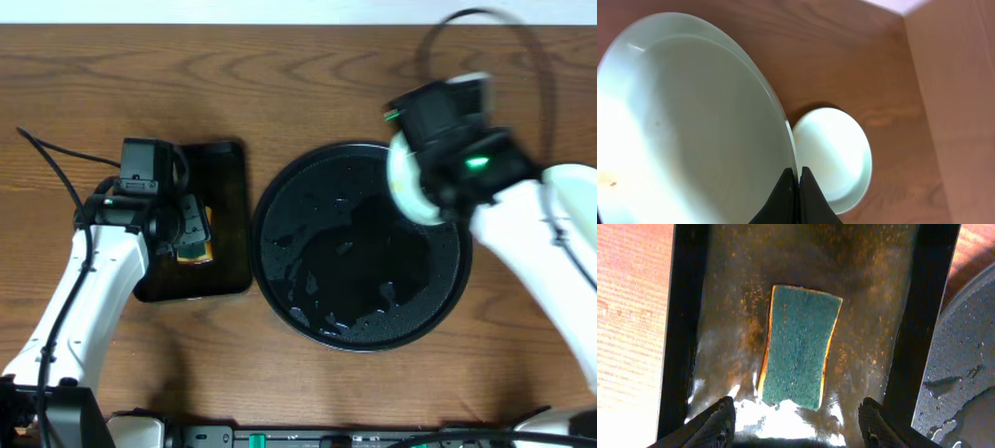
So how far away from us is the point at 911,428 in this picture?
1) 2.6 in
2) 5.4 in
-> 1)
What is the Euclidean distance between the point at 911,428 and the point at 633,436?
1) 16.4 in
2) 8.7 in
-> 2)
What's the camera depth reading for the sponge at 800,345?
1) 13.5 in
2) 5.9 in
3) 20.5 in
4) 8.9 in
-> 2)
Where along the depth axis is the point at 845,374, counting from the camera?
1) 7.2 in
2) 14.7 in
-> 1)
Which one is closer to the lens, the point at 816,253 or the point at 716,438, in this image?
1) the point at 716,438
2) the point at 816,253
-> 1)
